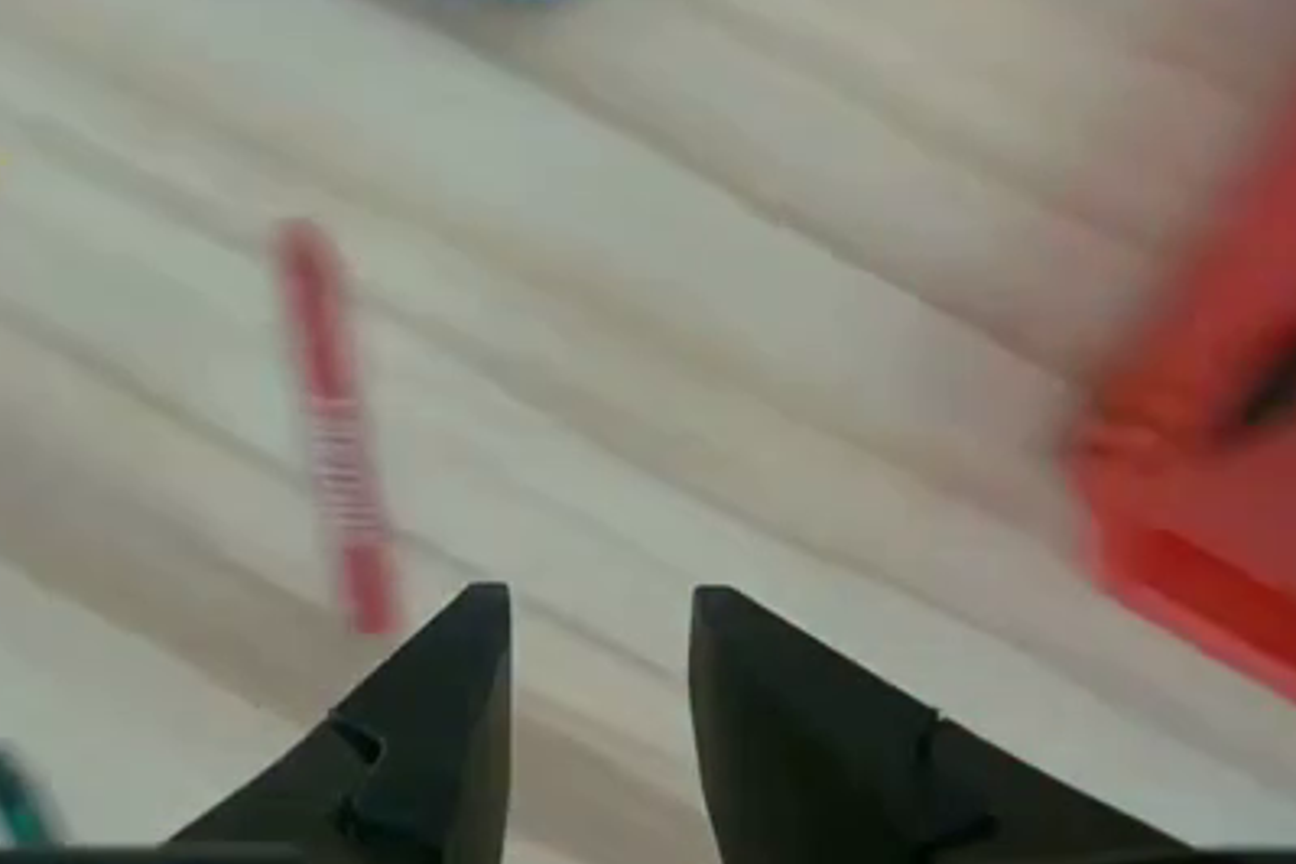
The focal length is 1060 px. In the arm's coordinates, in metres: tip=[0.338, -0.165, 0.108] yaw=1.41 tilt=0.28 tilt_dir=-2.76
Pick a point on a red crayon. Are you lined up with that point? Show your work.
Red crayon: pixel (332, 472)
Where the gripper would land: (639, 471)
Gap right in the image: about -0.065 m
Gap up in the image: about -0.001 m
Image right, in the arm's axes = (cos(yaw), sin(yaw)) = (cos(1.41), sin(1.41)) = (0.160, 0.987)
Image up, in the arm's axes = (-sin(yaw), cos(yaw)) = (-0.987, 0.160)
Move = gap right * image right + gap up * image up = -0.065 * (0.160, 0.987) + (-0.001) * (-0.987, 0.160) = (-0.009, -0.064) m
New position = tip + move = (0.338, -0.165) + (-0.009, -0.064) = (0.329, -0.229) m
Length of the move = sqrt((-0.009)^2 + (-0.064)^2) = 0.065 m
Lined up (within 0.02 m)? 0.065 >= 0.02, so no
